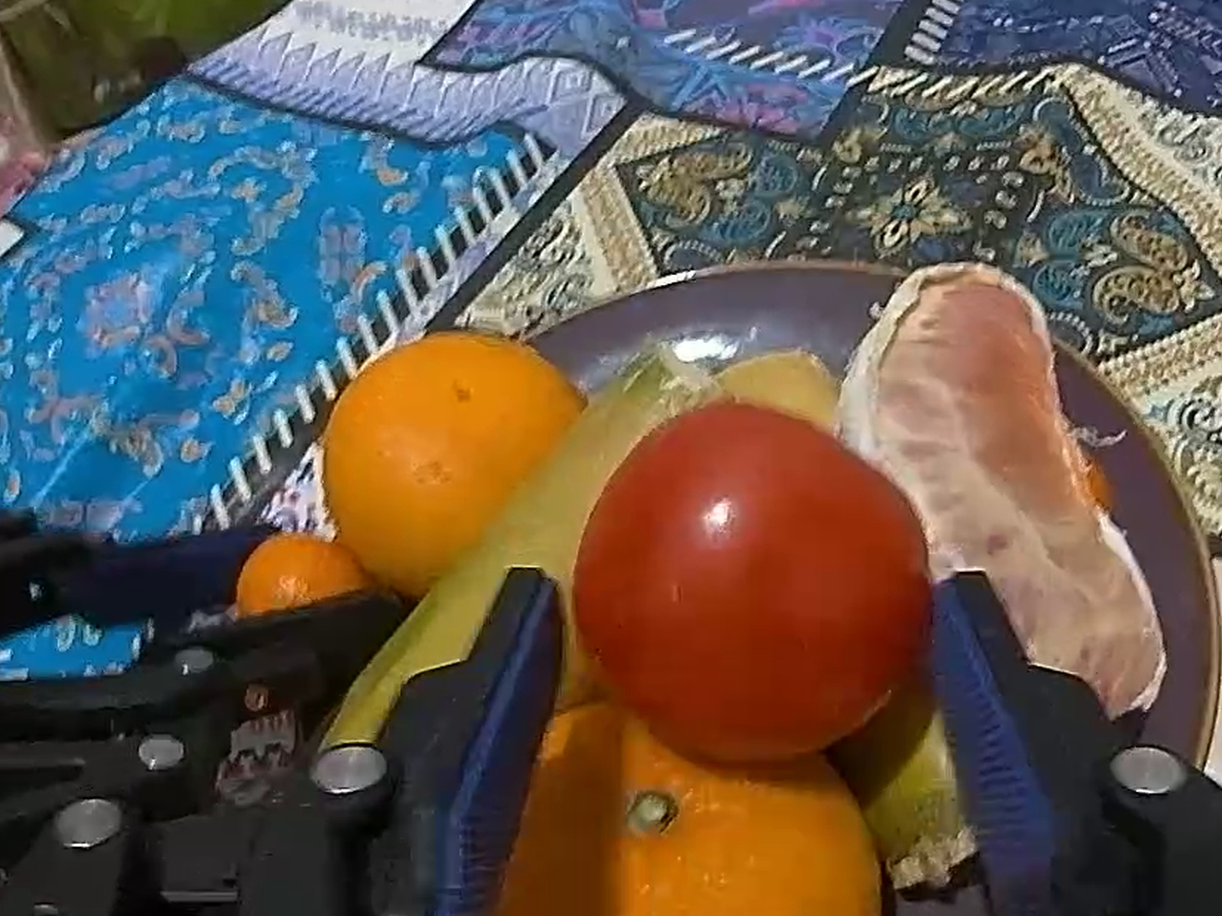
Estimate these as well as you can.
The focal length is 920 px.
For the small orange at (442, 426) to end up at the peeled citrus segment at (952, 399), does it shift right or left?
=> right
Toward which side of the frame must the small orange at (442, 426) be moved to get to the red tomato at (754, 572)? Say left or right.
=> right
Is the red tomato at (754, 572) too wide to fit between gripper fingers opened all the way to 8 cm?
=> no
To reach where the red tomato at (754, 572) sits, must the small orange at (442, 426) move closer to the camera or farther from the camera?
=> closer
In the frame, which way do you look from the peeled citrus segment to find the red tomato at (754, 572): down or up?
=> down
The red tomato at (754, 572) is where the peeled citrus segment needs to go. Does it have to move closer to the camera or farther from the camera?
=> closer
